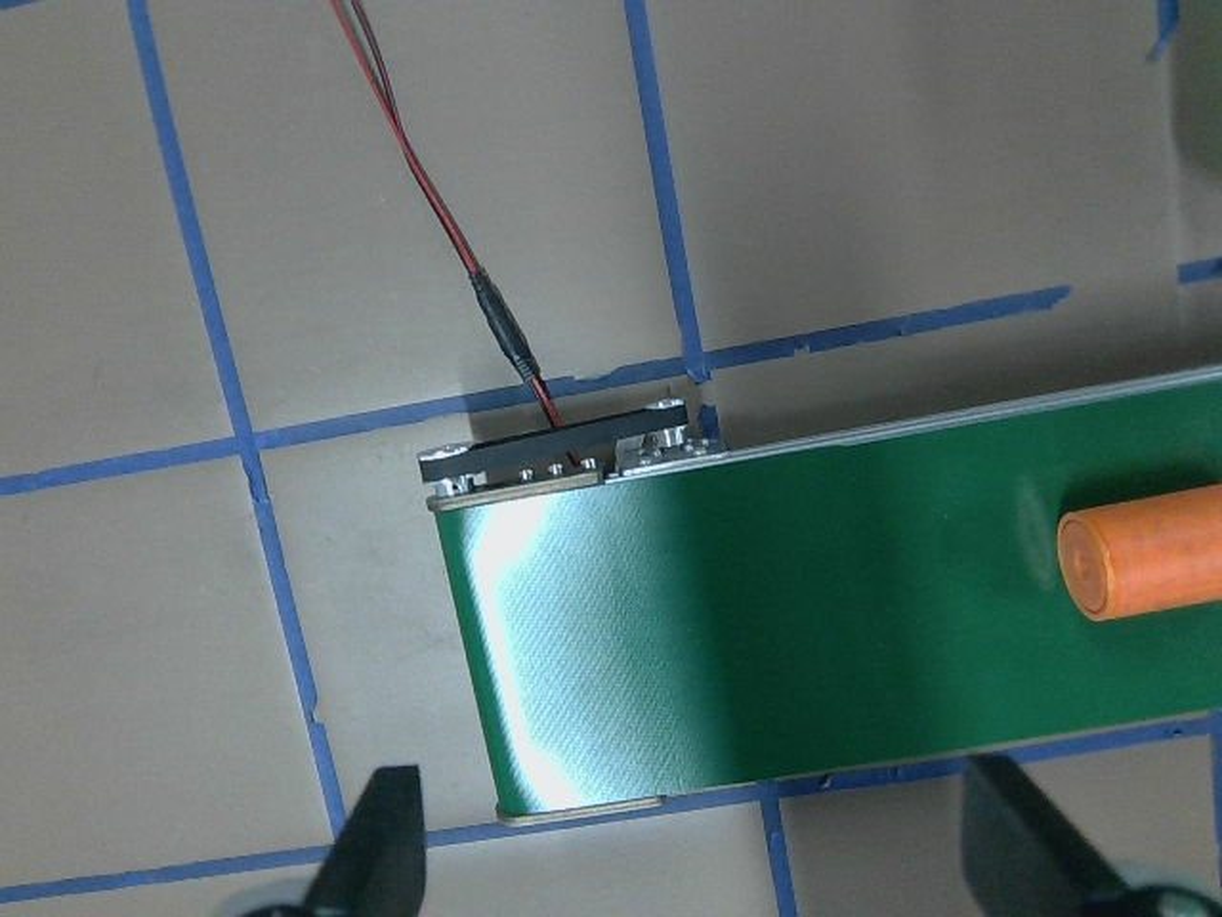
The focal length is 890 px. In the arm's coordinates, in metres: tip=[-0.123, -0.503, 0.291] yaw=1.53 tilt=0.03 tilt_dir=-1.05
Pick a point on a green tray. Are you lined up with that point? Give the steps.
Green tray: at (833, 602)
Where the gripper would land: (662, 523)
Gap right in the image ≈ 0.076 m
Gap up in the image ≈ -0.038 m
Image right, in the arm's axes = (cos(yaw), sin(yaw)) = (cos(1.53), sin(1.53)) = (0.041, 0.999)
Image up, in the arm's axes = (-sin(yaw), cos(yaw)) = (-0.999, 0.041)
Move = gap right × image right + gap up × image up = 0.076 × (0.041, 0.999) + (-0.038) × (-0.999, 0.041) = (0.041, 0.074) m
Goal = tip + move = (-0.123, -0.503) + (0.041, 0.074) = (-0.082, -0.429) m
Distance to move = √(0.041² + 0.074²) = 0.085 m
Lined up (within 0.02 m)? 0.085 ≥ 0.02, so no
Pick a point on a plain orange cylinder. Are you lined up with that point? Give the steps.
Plain orange cylinder: at (1142, 554)
Where the gripper would land: (662, 523)
Gap right in the image ≈ 0.195 m
Gap up in the image ≈ -0.011 m
Image right, in the arm's axes = (cos(yaw), sin(yaw)) = (cos(1.53), sin(1.53)) = (0.041, 0.999)
Image up, in the arm's axes = (-sin(yaw), cos(yaw)) = (-0.999, 0.041)
Move = gap right × image right + gap up × image up = 0.195 × (0.041, 0.999) + (-0.011) × (-0.999, 0.041) = (0.019, 0.194) m
Goal = tip + move = (-0.123, -0.503) + (0.019, 0.194) = (-0.104, -0.309) m
Distance to move = √(0.019² + 0.194²) = 0.195 m
Lined up (within 0.02 m)? 0.195 ≥ 0.02, so no
